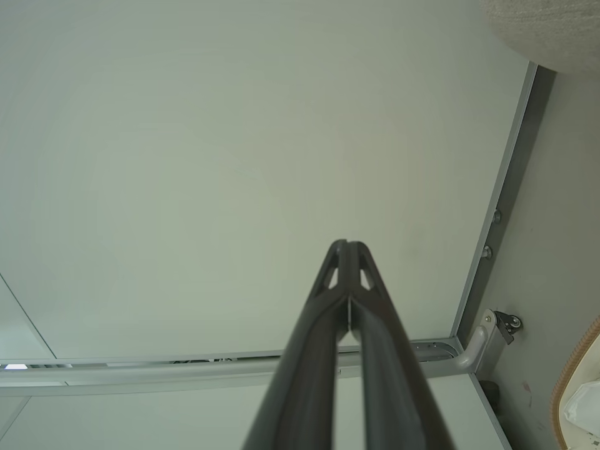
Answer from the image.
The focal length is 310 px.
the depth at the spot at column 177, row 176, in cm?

66.3

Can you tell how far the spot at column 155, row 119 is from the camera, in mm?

611

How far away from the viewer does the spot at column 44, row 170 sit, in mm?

658

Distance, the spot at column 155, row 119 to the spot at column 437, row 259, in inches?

27.7

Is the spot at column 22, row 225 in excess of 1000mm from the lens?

nope

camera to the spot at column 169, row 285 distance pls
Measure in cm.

79.9

